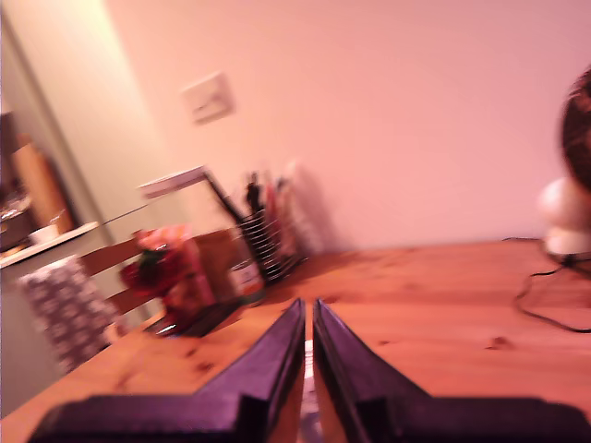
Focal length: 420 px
Grasp planning: width of the wall switch (cm)? A rough figure will do.
Approx. 10 cm
which is nearer, the small tin can or the wall switch
The small tin can
